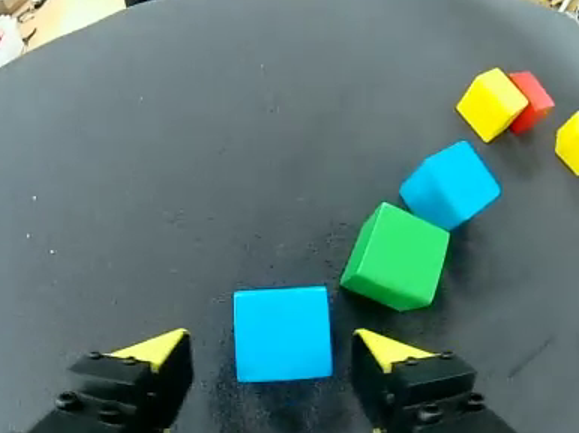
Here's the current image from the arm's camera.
the blue cube at 281,325 width, estimated ... 2.9 centimeters
the green cube at 395,265 depth from viewpoint ... 10.4 centimeters
nearer to lens (the yellow cube at 494,101 / the blue cube at 281,325) ... the blue cube
